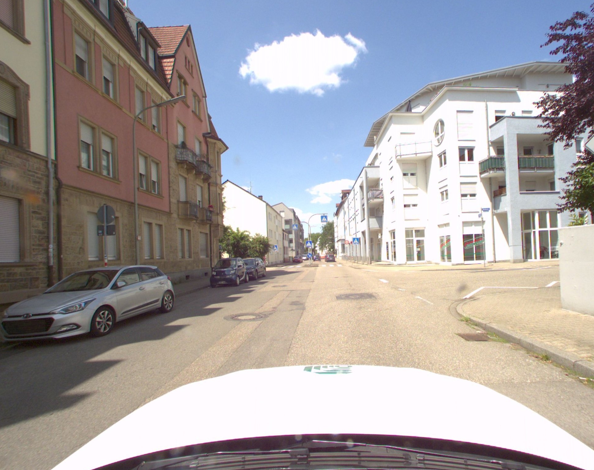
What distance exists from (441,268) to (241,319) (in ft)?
54.8

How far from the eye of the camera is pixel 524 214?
21.7 meters

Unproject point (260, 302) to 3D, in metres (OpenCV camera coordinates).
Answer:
(-1.16, 2.20, 9.91)

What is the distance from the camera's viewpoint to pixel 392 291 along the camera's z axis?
10.5m

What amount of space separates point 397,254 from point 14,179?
958 inches

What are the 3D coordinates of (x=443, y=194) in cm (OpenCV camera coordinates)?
(1230, -332, 2415)

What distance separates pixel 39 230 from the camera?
32.8 ft

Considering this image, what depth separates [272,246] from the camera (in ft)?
145

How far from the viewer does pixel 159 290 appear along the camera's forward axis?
8.80m

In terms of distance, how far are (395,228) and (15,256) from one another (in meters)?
24.7

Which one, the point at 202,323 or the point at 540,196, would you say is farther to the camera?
the point at 540,196

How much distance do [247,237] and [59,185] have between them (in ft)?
109

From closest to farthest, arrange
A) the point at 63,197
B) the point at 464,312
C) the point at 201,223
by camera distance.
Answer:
1. the point at 464,312
2. the point at 63,197
3. the point at 201,223

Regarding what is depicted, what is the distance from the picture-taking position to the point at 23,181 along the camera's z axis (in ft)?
31.5

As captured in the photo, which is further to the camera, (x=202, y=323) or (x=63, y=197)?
(x=63, y=197)

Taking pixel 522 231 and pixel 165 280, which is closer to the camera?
pixel 165 280

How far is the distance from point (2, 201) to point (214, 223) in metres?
15.3

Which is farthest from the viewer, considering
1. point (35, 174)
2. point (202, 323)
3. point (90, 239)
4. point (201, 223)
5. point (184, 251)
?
point (201, 223)

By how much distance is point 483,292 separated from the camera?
9194mm

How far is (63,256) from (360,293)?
10.2 m

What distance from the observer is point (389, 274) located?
1750 centimetres

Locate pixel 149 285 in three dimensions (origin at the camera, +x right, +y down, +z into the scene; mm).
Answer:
(-3931, 1378, 8435)

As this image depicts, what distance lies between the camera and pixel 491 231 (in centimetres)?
2191
